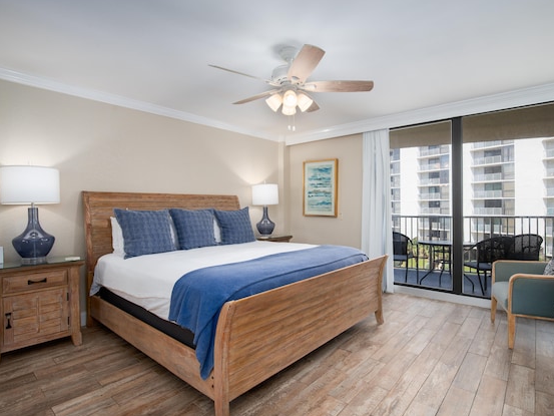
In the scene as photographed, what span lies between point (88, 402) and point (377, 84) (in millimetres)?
3507

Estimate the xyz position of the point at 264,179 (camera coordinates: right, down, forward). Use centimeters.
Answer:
(-20, -48, 524)

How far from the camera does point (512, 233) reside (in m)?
3.81

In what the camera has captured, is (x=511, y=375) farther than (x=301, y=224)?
No

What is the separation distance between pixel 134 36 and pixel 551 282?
3.82m

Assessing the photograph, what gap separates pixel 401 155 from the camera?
447cm

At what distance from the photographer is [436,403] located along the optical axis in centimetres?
187

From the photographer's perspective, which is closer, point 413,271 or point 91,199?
point 91,199

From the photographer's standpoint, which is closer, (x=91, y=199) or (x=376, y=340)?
(x=376, y=340)

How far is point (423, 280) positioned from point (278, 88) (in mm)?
3595

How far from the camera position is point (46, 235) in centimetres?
279

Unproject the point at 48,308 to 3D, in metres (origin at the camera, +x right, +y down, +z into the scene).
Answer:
(-1.92, 0.84, 2.64)

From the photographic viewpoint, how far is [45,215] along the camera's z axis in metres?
3.05

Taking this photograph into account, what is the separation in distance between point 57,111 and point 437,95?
400 centimetres

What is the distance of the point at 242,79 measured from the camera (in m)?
2.97

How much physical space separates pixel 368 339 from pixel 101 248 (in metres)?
2.82

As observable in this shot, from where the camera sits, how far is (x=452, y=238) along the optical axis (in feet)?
12.5

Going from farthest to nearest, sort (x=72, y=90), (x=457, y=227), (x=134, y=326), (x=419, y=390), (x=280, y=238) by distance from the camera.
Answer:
(x=280, y=238)
(x=457, y=227)
(x=72, y=90)
(x=134, y=326)
(x=419, y=390)

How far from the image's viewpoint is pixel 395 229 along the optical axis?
4.60 metres

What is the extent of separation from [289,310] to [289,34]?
76.2 inches

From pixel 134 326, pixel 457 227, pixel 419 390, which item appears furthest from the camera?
pixel 457 227

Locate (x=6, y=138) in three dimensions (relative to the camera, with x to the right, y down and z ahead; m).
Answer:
(-2.43, -0.62, 2.85)

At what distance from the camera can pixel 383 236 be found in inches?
168
